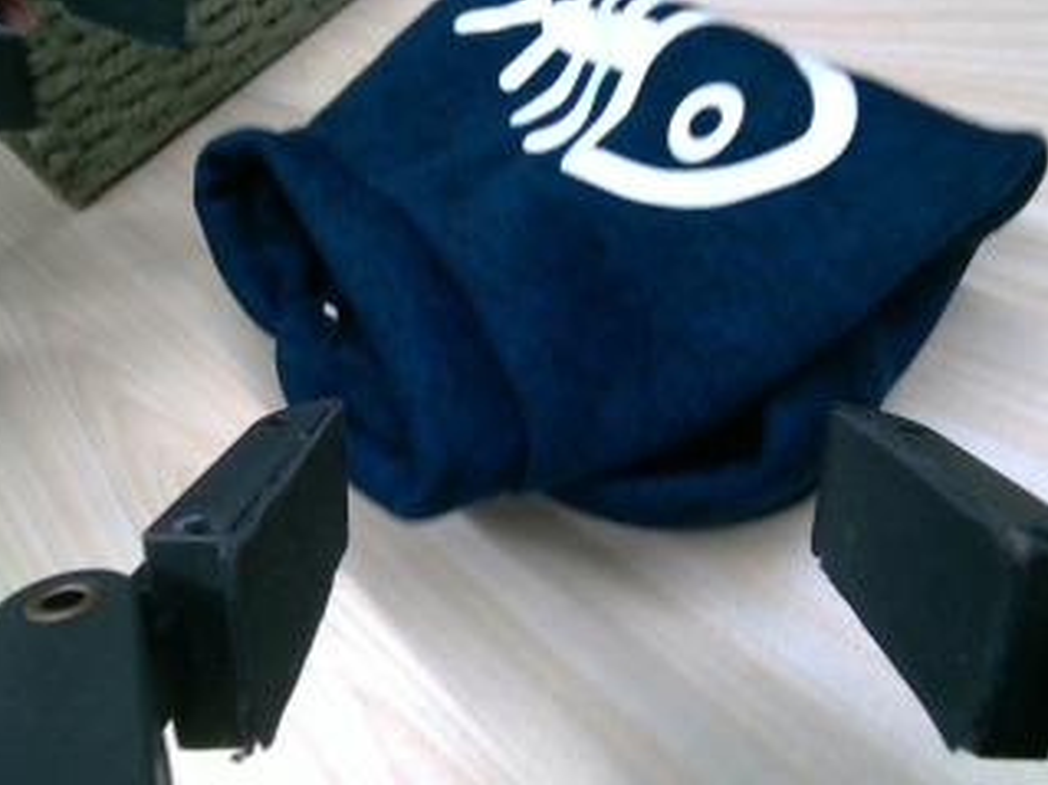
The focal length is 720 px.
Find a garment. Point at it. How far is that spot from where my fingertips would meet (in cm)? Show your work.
Where the fingertips would meet: at (567, 445), depth ≈ 11.2 cm
Garment: at (622, 244), depth ≈ 17.5 cm
Ahead = object depth − fingertip depth = 17.5 − 11.2 = 6.3 cm
Right of the fingertips ≈ 1.9 cm
Down from the fingertips ≈ -4.5 cm
Straight-line distance = √(ahead² + right² + down²) = √(6.3² + 1.9² + (-4.5)²) = 8.0 cm
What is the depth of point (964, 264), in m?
0.177
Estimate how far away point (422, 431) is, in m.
0.147
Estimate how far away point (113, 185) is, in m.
0.354
